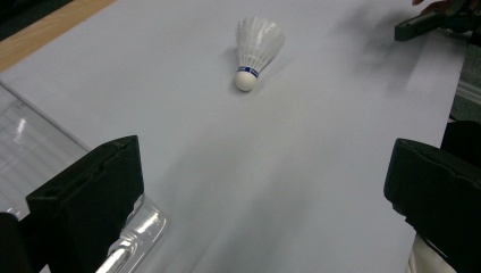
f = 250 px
Tell me the width of the shuttlecock in the real world.
Options: 5 cm | 9 cm
Answer: 5 cm
Tell me the distance from the viewpoint to the shuttlecock.
Options: 92 cm | 51 cm | 29 cm | 16 cm
Answer: 29 cm
Length of the shuttlecock? I need it in centimeters. Round it.
Answer: 7 cm
